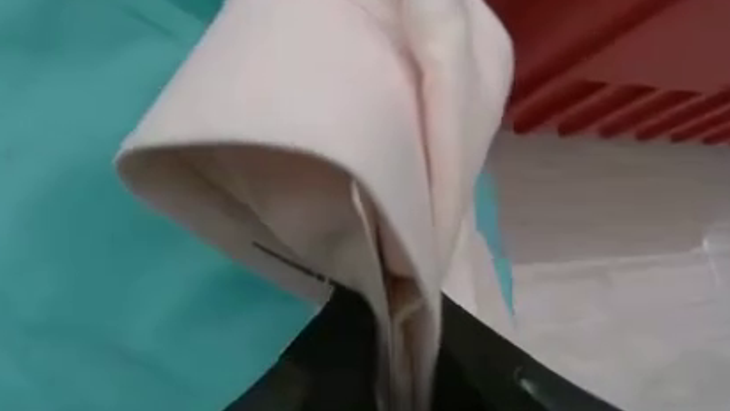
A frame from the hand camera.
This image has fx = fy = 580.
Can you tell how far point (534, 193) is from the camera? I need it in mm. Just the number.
291

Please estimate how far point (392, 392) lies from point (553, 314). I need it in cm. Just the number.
20.2

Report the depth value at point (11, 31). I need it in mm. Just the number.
191

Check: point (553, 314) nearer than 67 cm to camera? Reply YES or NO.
YES.

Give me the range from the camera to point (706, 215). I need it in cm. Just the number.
34.2

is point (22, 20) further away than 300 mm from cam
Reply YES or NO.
NO.

